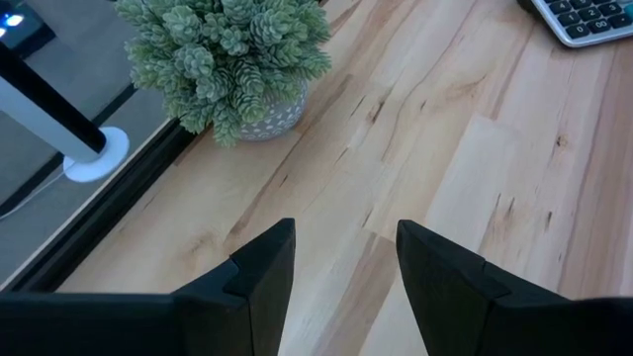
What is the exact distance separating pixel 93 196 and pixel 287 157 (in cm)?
17.5

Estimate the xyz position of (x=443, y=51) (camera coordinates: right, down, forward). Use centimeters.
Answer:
(13.5, -14.1, 34.7)

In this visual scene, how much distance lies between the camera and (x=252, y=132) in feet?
0.914

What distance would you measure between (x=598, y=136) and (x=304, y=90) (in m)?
0.259

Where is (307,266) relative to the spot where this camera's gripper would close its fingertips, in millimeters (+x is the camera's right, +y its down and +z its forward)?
(-20, 46, 135)

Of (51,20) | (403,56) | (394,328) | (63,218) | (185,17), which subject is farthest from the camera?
(51,20)

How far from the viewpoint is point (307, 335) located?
0.220 m

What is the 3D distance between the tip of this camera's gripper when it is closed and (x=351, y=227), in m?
0.149

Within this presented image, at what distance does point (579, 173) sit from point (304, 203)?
0.741ft

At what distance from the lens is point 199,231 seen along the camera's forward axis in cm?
26.9

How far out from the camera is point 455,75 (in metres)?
0.328

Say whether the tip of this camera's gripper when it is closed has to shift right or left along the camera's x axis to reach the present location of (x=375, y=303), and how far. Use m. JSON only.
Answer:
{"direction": "right", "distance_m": 0.029}

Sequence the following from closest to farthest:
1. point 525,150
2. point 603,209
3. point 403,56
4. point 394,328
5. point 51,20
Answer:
point 394,328 < point 603,209 < point 525,150 < point 403,56 < point 51,20

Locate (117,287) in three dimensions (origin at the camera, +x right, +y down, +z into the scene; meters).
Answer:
(-0.160, 0.084, 0.252)

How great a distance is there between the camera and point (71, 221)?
26.9 centimetres

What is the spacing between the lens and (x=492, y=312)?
0.186 ft

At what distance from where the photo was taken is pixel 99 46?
207.2cm

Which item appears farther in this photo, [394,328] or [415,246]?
[394,328]

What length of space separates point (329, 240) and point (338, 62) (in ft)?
0.681

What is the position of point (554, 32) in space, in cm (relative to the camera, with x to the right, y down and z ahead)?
(24.3, -15.5, 32.8)

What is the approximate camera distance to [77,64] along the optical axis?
200.2 cm

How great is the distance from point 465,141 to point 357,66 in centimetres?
14.2

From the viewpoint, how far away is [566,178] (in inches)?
10.12

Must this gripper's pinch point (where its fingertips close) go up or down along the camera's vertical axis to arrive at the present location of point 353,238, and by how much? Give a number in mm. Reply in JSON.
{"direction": "down", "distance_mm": 26}

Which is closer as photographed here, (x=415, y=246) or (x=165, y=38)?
(x=415, y=246)

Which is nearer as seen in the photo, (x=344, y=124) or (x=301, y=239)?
(x=301, y=239)

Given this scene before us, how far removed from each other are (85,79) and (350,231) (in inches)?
90.17
